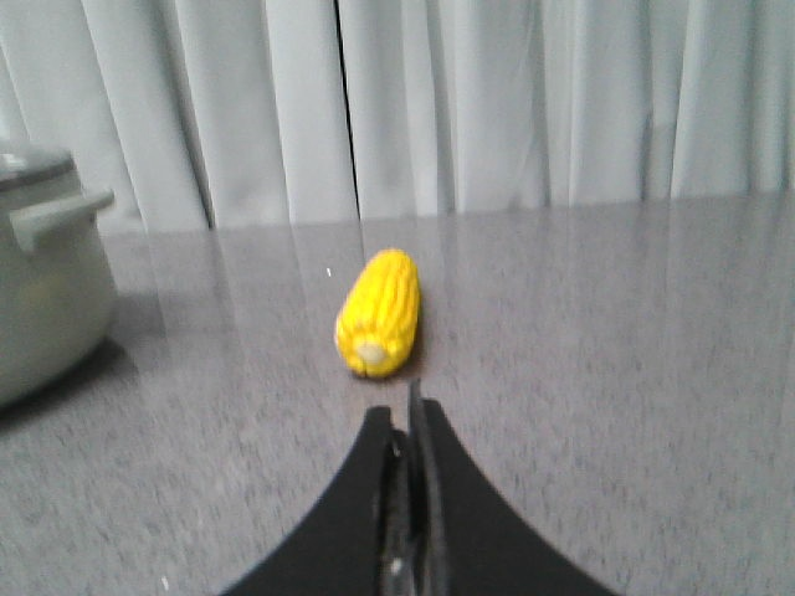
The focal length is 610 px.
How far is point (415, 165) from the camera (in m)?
0.770
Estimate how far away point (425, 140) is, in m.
0.754
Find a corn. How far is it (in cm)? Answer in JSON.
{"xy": [377, 319], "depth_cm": 38.3}
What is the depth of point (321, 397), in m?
0.379
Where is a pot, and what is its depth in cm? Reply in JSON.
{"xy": [56, 279], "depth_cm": 39.3}
